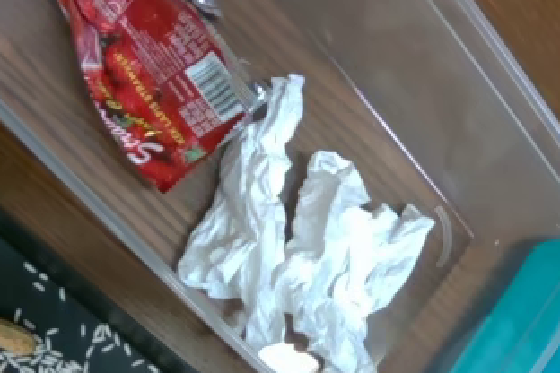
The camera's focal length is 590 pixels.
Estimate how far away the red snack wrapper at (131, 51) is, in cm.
28.3
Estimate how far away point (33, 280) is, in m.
0.28
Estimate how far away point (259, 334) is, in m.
0.30
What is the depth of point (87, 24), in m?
0.27
